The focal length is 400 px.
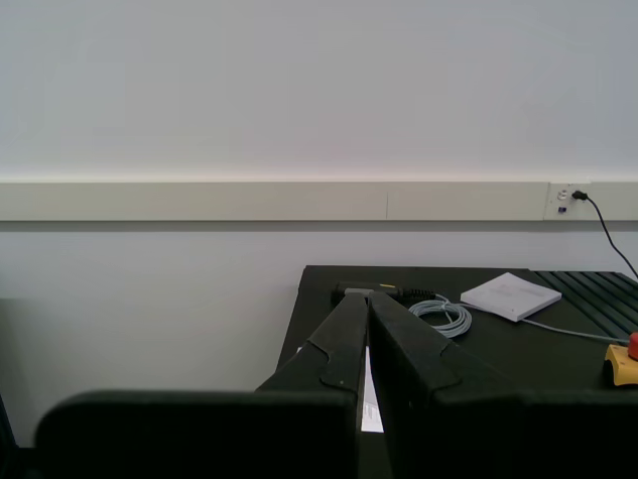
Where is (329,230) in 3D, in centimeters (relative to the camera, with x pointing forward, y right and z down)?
(69.3, 1.8, -1.6)

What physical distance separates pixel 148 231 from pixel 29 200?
20.4cm

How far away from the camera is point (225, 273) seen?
71.6 centimetres

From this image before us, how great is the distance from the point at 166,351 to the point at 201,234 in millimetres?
250

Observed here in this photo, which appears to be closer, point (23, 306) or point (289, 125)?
point (289, 125)

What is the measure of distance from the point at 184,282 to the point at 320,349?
0.70 meters

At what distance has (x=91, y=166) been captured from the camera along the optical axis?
2.218 feet

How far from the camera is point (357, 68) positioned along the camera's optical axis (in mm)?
627

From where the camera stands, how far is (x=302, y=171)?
671mm

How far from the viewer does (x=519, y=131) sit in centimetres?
64.5

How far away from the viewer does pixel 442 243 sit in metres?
0.70

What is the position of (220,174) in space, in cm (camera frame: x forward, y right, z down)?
(67.6, -16.8, -11.0)

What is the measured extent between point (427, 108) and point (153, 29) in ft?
1.49

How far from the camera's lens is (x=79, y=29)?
0.62 metres

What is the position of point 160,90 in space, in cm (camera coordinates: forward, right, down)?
(64.1, -25.7, -24.2)

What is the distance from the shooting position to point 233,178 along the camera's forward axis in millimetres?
677

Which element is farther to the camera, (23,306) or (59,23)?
(23,306)

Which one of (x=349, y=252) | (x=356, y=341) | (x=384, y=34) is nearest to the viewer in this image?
(x=356, y=341)

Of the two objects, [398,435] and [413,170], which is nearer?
[398,435]

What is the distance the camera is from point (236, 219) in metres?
0.68

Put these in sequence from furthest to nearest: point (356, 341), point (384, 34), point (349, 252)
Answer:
1. point (349, 252)
2. point (384, 34)
3. point (356, 341)

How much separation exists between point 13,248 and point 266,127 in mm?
506

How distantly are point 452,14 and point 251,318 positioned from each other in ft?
2.01
